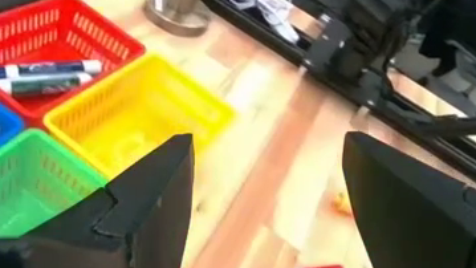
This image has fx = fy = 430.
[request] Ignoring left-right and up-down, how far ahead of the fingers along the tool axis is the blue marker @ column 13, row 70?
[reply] 28.5 cm forward.
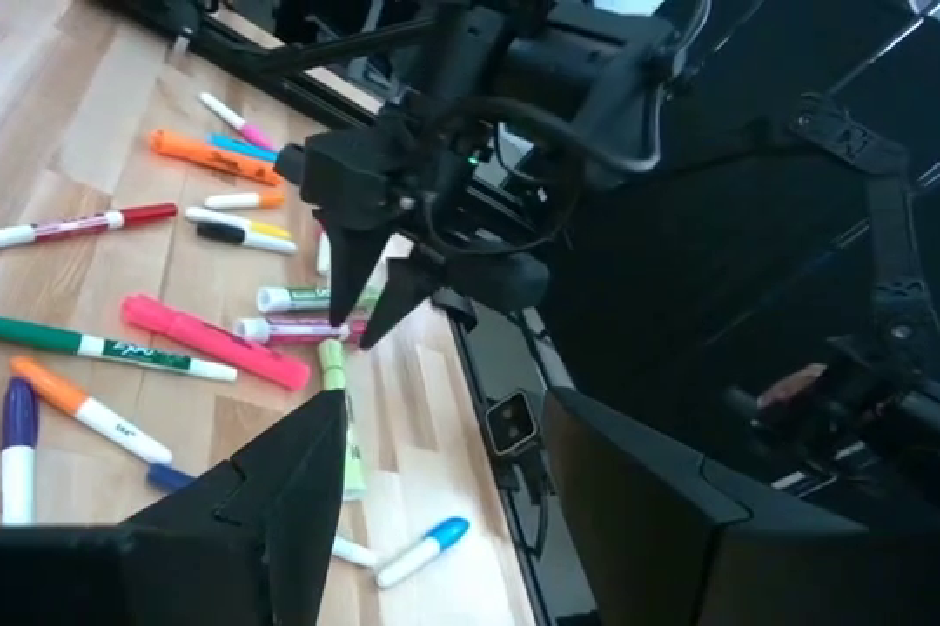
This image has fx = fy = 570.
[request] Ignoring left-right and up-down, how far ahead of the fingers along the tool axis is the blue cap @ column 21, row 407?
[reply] 13.2 cm forward.
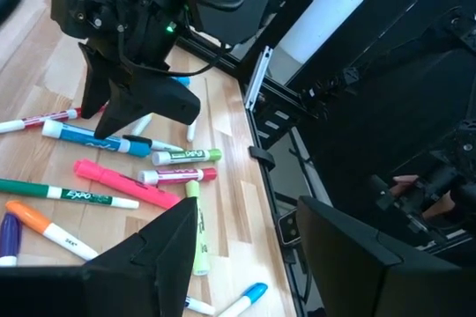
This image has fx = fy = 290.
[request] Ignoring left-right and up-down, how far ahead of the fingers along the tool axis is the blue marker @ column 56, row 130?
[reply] 20.0 cm forward.
